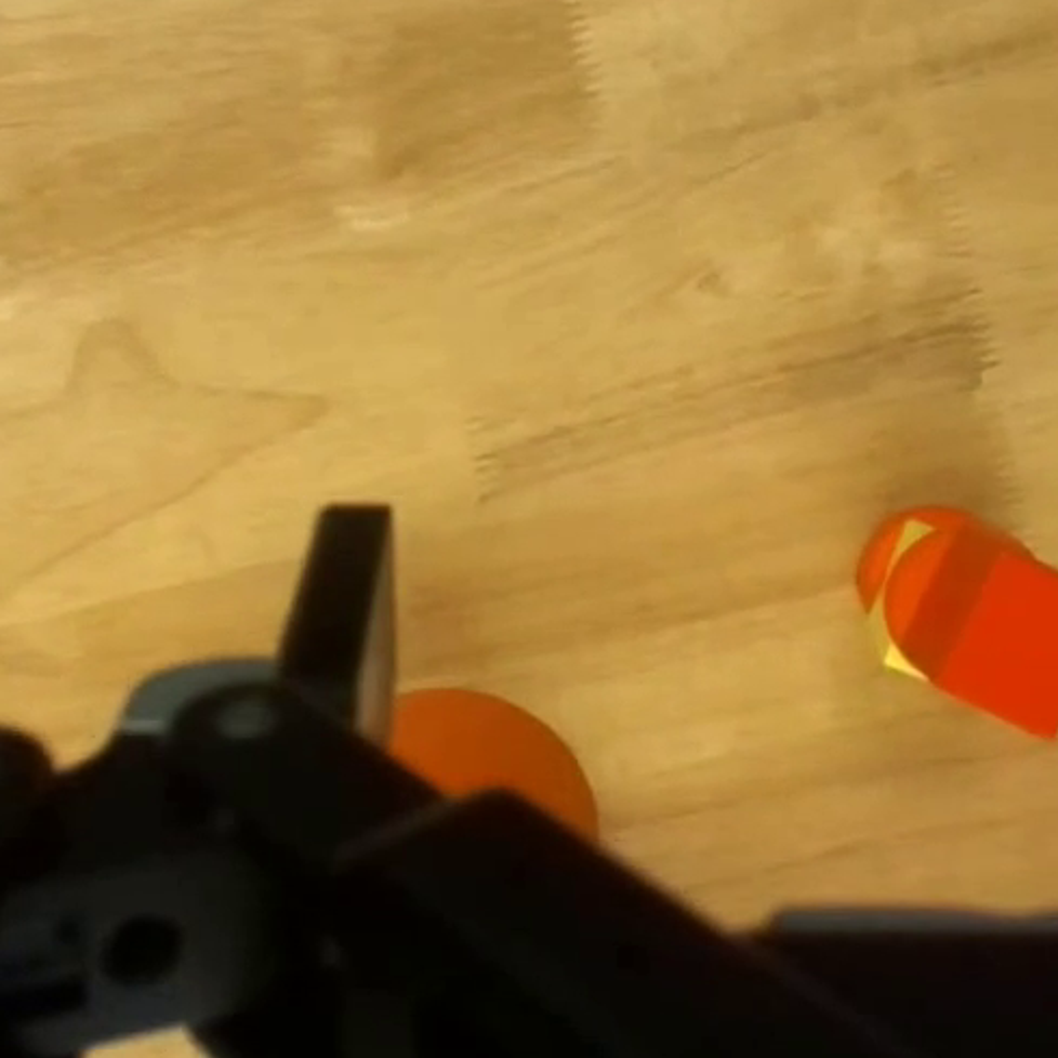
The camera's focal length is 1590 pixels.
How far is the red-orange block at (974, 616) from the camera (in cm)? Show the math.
True span ≈ 3.4 cm
Opposite edges: (939, 689), (1012, 539)
Span in the image = √((1012 − 939)² + (689 − 539)²) = 167 px
Depth = focal length × true span ÷ span in the image = 1590 × 3.4 ÷ 167 = 32.4 cm
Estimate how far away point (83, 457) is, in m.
0.41
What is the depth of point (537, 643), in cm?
40.8
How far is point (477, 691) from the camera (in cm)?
40.9
